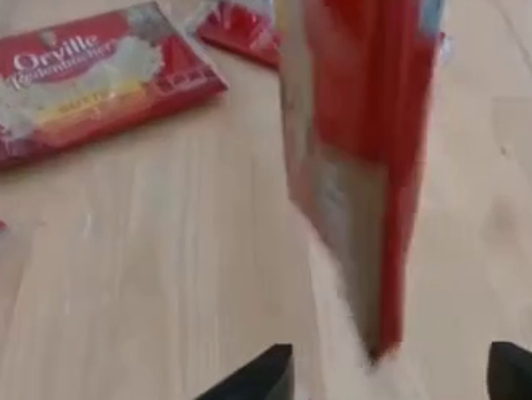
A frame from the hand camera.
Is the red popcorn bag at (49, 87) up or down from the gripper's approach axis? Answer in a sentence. For pointing at the red popcorn bag at (49, 87), the required vertical shift in the end effector's frame is up.
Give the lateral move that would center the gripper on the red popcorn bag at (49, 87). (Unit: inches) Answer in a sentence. Relative to the jaws, the side-to-side position of the red popcorn bag at (49, 87) is 7.0 in to the left.
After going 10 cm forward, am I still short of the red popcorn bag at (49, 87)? yes
